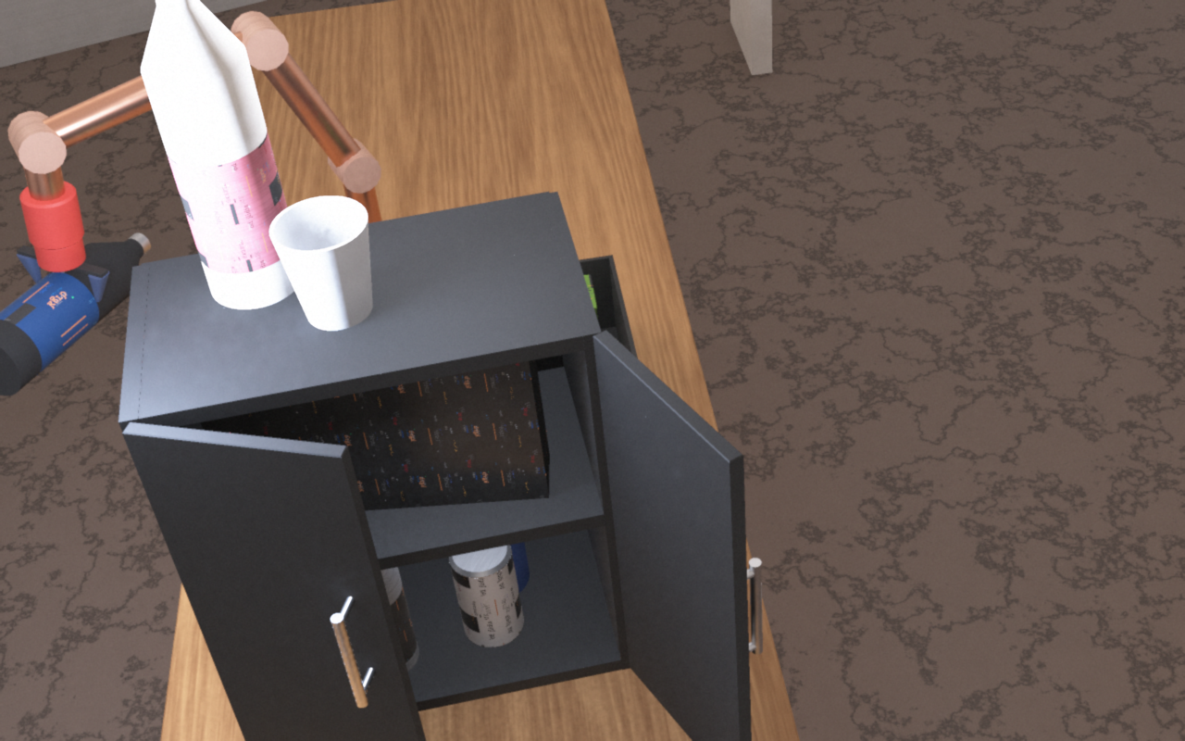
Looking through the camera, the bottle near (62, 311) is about 1.88 meters away.
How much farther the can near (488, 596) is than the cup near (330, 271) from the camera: 0.27 meters.
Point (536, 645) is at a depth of 1.61 meters.
